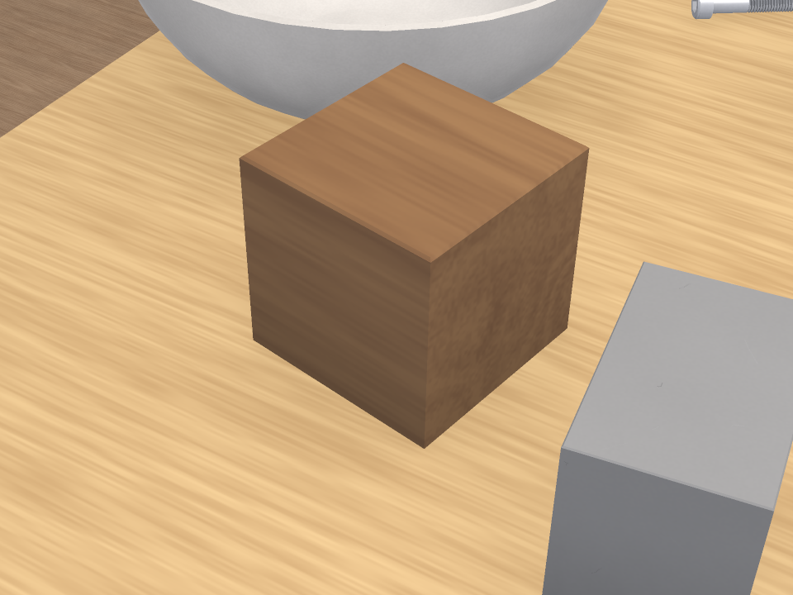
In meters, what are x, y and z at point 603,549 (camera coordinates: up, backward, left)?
(-0.046, -0.245, -0.037)

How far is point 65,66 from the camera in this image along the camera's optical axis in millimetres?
2026

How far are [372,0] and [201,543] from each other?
231 mm

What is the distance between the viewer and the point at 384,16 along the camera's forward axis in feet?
1.469

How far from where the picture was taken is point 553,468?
0.300 meters

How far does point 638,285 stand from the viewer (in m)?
0.267

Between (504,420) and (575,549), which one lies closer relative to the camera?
(575,549)

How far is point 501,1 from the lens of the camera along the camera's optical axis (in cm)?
44.3

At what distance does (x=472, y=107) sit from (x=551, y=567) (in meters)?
0.111

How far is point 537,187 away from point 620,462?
0.258 feet

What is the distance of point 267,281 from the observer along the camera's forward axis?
31.3cm

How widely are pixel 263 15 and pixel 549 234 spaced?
9.6 centimetres

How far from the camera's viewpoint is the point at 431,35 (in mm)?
340

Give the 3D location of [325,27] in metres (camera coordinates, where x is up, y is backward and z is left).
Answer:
(0.067, -0.338, 0.018)

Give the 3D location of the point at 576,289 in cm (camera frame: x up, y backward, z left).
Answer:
(0.2, -34.7, -4.6)

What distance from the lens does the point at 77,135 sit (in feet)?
1.309

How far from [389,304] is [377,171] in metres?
0.029

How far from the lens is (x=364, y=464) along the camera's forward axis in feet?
0.985

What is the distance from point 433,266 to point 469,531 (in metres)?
0.058

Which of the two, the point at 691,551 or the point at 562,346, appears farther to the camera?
the point at 562,346

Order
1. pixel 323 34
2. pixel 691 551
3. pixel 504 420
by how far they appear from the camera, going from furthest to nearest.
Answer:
pixel 323 34, pixel 504 420, pixel 691 551

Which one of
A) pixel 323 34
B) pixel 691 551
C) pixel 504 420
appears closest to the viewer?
pixel 691 551

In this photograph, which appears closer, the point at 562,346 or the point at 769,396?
the point at 769,396
